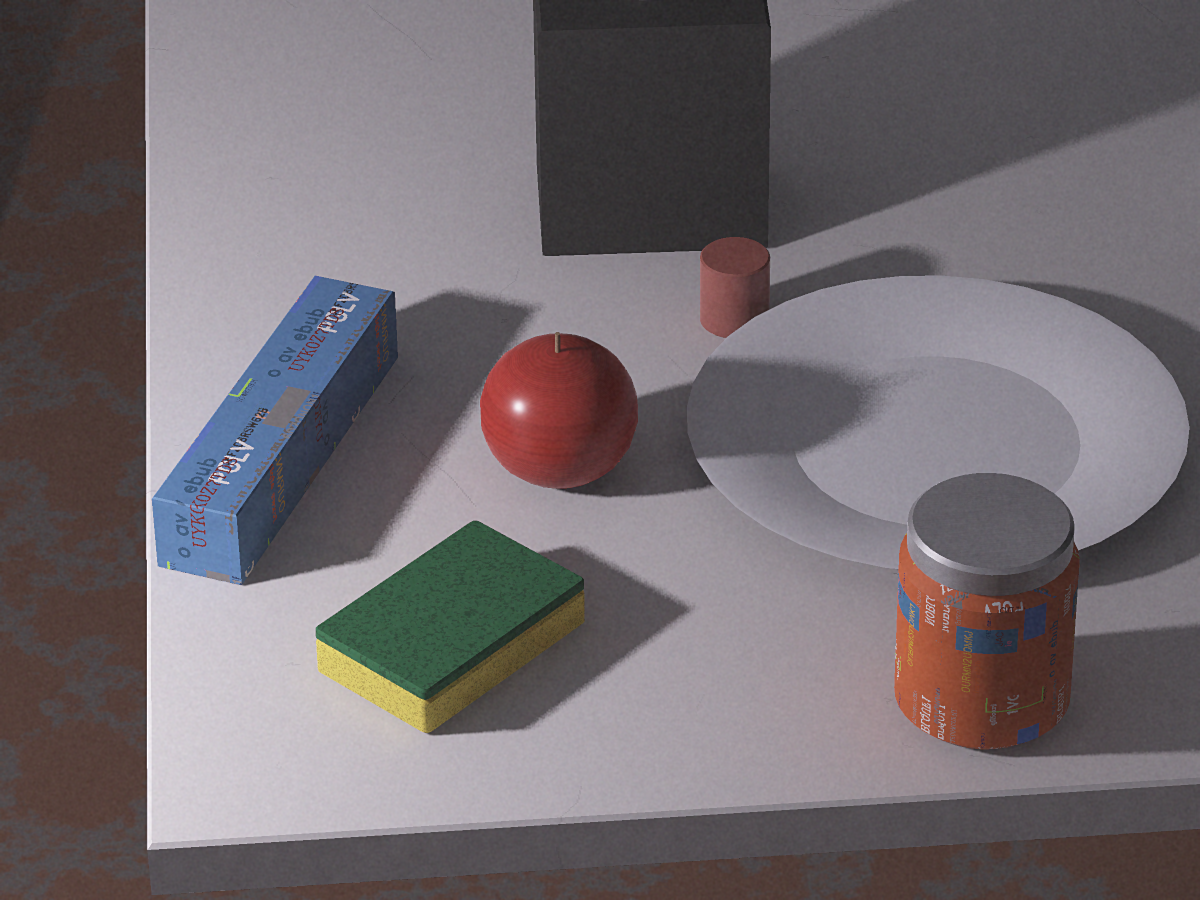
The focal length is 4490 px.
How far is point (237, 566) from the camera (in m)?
2.060
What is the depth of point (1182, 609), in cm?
204.5
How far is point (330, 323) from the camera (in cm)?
216.3
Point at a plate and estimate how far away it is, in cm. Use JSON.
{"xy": [931, 409], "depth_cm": 216.4}
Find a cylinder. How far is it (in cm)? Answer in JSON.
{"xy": [733, 284], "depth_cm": 219.9}
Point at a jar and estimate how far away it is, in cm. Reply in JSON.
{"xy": [986, 611], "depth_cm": 191.5}
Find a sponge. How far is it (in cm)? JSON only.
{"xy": [450, 625], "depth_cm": 200.0}
